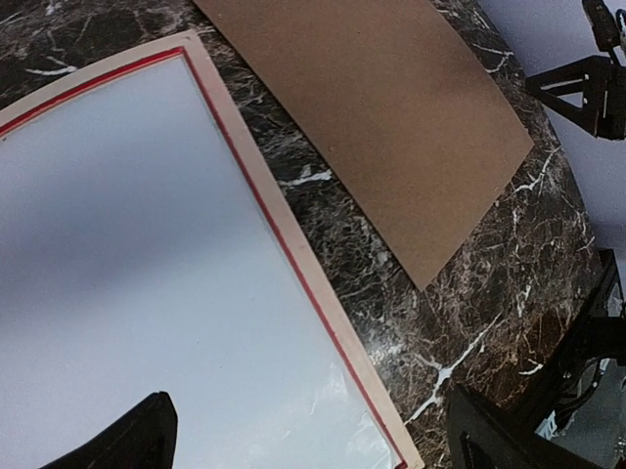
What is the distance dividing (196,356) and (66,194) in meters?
0.152

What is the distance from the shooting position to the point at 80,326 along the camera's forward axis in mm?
195

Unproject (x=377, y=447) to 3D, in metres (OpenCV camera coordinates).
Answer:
(0.062, 0.182, 0.243)

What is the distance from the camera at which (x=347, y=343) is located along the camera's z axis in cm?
25.0

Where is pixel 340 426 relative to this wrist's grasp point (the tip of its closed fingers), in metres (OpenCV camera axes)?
(0.026, 0.098, 0.145)

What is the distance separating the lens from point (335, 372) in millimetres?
244

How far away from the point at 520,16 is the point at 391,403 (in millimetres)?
634

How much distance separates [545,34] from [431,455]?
646mm

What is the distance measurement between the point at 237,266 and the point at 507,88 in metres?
0.445

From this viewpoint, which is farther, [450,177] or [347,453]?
[450,177]

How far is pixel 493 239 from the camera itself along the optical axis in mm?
329

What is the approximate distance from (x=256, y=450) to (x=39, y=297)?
19.7 cm

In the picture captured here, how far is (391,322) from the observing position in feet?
0.895

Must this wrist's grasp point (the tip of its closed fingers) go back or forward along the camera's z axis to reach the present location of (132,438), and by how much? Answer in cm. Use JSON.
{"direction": "back", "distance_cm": 2.6}

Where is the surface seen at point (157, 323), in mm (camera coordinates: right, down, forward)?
(-102, 61, 213)

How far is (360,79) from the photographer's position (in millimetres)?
301

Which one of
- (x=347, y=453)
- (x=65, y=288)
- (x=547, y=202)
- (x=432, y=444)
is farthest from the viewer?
(x=547, y=202)

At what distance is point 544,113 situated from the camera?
0.424 meters

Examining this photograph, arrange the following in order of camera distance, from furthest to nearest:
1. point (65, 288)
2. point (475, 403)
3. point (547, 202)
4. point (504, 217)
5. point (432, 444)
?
point (547, 202), point (504, 217), point (432, 444), point (65, 288), point (475, 403)

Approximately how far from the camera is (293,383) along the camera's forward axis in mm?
232

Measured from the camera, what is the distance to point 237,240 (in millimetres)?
239

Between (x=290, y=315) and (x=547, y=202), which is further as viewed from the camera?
(x=547, y=202)

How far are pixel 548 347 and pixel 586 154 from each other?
1.122 feet

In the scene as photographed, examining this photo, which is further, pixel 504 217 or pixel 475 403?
pixel 504 217

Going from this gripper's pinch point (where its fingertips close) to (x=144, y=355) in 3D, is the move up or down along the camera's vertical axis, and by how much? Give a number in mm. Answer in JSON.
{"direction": "down", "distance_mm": 29}

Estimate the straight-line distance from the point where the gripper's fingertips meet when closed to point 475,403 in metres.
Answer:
0.048

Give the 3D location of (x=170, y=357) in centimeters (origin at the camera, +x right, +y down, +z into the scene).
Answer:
(-9.4, 8.5, 21.2)
